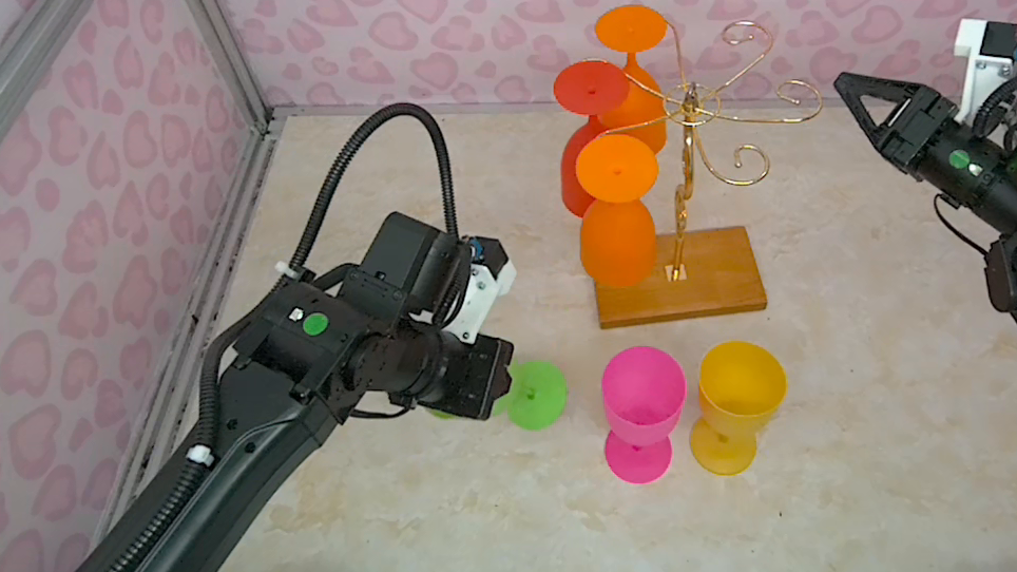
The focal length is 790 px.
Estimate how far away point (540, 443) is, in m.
0.89
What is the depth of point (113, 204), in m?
0.92
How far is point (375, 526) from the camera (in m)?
0.84
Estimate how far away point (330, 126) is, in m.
1.22
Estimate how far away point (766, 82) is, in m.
1.25
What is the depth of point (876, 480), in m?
0.87
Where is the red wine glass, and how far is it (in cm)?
(594, 90), 77.8 cm
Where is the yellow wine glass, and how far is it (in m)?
(741, 389), 0.829 m
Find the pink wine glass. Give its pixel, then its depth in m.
(643, 386), 0.820 m
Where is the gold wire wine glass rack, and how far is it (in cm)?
(693, 109), 78.8 cm
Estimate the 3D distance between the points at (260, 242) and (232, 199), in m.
0.14
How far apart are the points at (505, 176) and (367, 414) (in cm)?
57.7
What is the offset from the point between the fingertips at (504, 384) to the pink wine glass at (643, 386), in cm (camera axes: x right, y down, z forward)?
13.4, 2.6, 8.8
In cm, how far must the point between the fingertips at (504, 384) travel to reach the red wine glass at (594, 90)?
29.4
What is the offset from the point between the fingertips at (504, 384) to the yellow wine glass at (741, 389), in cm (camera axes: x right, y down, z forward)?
23.7, 3.1, 9.7
